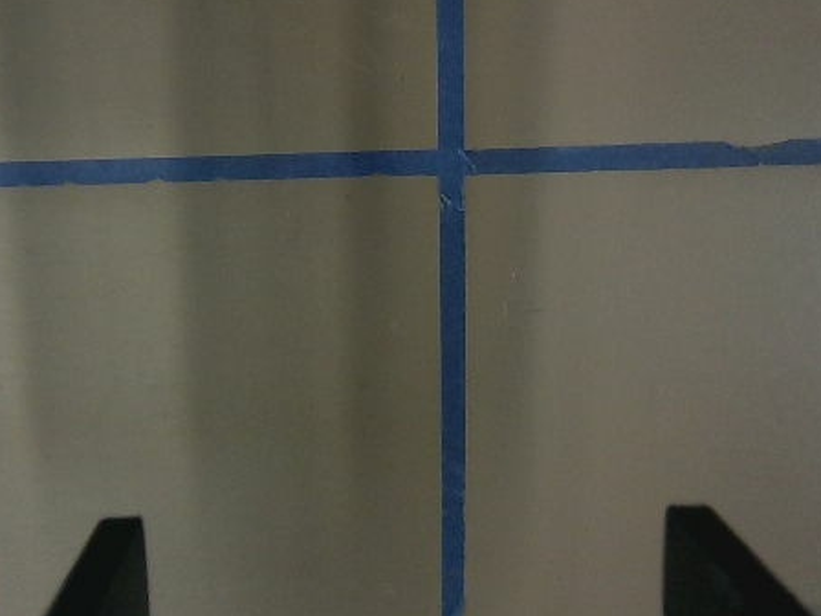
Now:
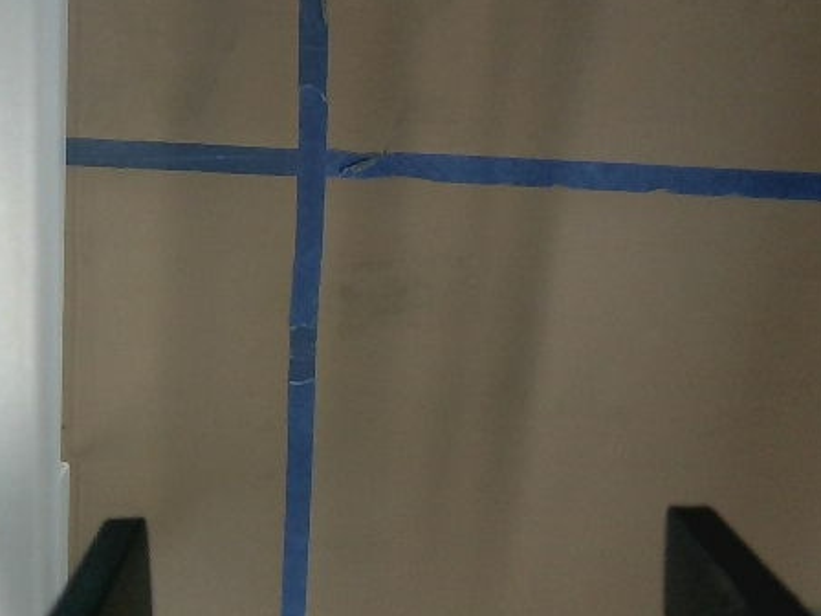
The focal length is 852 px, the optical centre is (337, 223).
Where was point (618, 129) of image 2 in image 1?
[109, 128]
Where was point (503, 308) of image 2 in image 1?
[46, 295]
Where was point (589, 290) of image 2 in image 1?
[116, 273]
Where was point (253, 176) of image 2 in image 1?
out of view
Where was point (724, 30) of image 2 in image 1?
[179, 34]
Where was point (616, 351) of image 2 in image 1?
[152, 325]
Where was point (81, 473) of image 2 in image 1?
out of view
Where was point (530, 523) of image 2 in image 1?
[112, 489]
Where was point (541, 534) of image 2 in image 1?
[124, 499]
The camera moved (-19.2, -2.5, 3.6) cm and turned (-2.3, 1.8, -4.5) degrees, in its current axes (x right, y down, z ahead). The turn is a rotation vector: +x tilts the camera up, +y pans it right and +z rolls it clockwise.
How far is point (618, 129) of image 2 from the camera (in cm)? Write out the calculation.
In image 1: (109, 128)
Lens distortion: small
Without the rotation = (109, 128) rotated by (2.3, -1.8, 4.5) degrees = (88, 73)
Disparity in x = 88 - 618 = -530 px
Pixels from centre = 88 - 337 = -249 px
Depth = (focal length × move right - pixels from centre × move ahead) / disparity = (852 × (-19.2) - (-249) × 3.6) / (-530) = (-16358.4 - (-896.4)) / (-530) = -15462 / (-530) = 29.2 cm
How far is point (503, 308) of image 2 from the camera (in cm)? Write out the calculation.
In image 1: (46, 295)
Lens distortion: small
Without the rotation = (46, 295) rotated by (2.3, -1.8, 4.5) degrees = (13, 237)
Disparity in x = 13 - 503 = -490 px
Pixels from centre = 13 - 337 = -324 px
Depth = (focal length × move right - pixels from centre × move ahead) / disparity = (852 × (-19.2) - (-324) × 3.6) / (-490) = (-16358.4 - (-1166.4)) / (-490) = -15192 / (-490) = 31.0 cm
